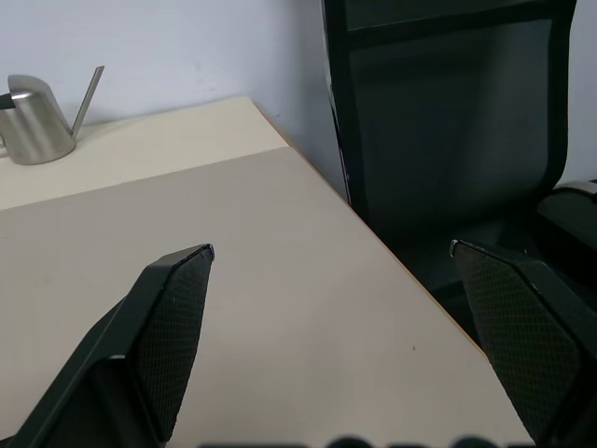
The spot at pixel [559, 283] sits 7 cm from the camera.
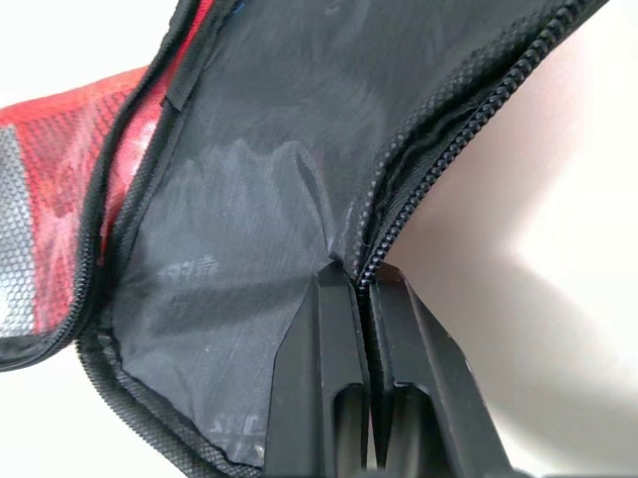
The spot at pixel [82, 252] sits 15 cm from the camera.
